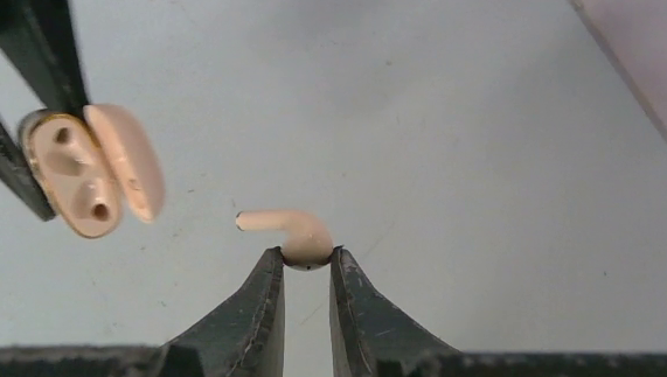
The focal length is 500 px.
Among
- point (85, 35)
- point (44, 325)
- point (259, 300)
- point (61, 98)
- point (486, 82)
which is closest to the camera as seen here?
point (259, 300)

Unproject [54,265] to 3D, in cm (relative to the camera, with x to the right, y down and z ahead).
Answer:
(-22.1, 6.1, 38.4)

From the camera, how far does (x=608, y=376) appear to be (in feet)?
0.11

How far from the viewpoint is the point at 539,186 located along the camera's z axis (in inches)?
21.29

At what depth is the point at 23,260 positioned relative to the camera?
1.242 ft

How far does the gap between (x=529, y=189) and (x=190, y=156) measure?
347 millimetres

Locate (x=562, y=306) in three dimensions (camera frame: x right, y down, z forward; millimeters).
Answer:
(234, 121, 521)

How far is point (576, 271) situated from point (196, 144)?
407 millimetres

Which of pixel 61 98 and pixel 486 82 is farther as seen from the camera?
pixel 486 82

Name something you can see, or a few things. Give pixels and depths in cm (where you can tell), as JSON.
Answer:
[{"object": "off-white earbud", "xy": [289, 229]}, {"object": "case", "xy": [77, 177], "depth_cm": 18.9}]

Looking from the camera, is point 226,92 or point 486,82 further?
point 486,82

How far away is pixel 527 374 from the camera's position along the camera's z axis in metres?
0.03

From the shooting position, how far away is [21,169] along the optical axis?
0.597ft

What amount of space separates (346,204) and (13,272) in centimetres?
28.1

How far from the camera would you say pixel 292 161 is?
1.514ft

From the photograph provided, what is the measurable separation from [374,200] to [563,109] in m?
0.26

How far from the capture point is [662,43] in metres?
0.57

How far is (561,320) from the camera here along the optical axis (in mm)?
517
